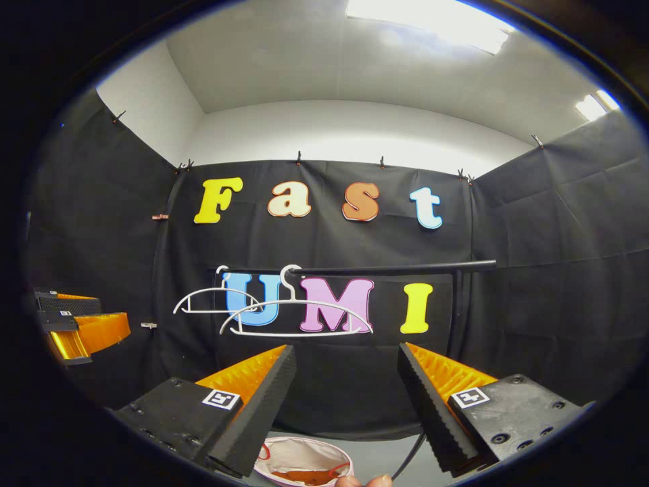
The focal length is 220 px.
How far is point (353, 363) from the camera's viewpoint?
3.028 feet

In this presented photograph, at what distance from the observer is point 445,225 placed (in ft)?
3.692

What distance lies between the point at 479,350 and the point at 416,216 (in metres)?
0.953

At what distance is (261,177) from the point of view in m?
1.230

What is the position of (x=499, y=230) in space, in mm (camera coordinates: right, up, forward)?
(972, 89, 923)

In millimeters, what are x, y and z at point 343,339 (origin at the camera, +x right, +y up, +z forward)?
(82, -532, 957)

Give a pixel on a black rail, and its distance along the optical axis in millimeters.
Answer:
(385, 269), 362 millimeters

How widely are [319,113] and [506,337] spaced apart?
2.383 m

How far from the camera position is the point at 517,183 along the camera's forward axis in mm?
815

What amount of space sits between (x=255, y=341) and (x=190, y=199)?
3.373ft

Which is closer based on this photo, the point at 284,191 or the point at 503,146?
the point at 284,191

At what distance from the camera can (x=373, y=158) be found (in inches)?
53.87

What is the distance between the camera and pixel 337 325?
3.152 feet

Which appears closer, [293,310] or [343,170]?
[293,310]

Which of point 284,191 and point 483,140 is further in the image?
point 483,140

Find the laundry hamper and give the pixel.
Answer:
(303, 461)

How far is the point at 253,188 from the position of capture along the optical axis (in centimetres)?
120.7

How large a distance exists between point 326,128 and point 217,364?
2.138m

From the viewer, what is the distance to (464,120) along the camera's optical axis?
185.8 cm
